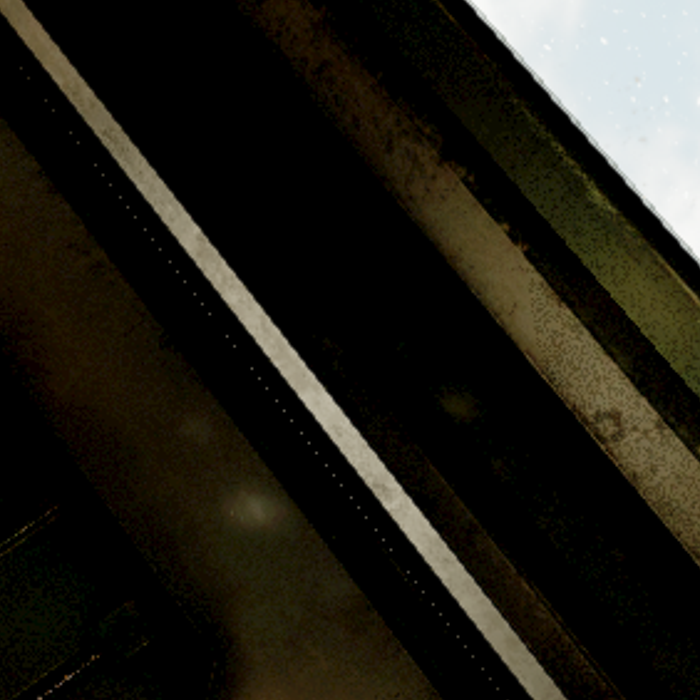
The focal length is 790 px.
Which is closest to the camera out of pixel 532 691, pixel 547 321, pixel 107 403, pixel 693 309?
pixel 693 309

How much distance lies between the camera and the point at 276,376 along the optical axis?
1.33 m

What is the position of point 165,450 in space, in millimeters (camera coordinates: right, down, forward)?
(-301, 171, 1299)

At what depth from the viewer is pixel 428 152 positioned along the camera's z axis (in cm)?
112

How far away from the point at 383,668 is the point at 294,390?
1.54 feet

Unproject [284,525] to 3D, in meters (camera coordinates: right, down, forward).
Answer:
(-0.11, 0.29, 1.26)

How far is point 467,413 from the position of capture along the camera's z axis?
1145 millimetres

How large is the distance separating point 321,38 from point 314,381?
49 centimetres

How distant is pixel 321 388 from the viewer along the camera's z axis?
1280 mm

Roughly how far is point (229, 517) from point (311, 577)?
0.54ft

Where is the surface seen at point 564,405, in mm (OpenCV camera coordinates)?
(292, 80, 1066)

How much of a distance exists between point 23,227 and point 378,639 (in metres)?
0.92

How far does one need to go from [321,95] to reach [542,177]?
355mm

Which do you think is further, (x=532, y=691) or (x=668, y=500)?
(x=532, y=691)

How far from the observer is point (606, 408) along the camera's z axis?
103 cm

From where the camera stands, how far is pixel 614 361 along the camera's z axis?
40.2 inches

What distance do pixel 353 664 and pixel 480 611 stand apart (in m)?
0.22

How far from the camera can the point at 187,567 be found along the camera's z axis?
1.24 m

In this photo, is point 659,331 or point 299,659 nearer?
point 659,331

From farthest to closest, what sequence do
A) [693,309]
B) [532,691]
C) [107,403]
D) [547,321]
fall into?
[107,403] → [532,691] → [547,321] → [693,309]

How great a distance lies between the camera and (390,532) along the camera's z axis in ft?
4.11

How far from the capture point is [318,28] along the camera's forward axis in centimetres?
118
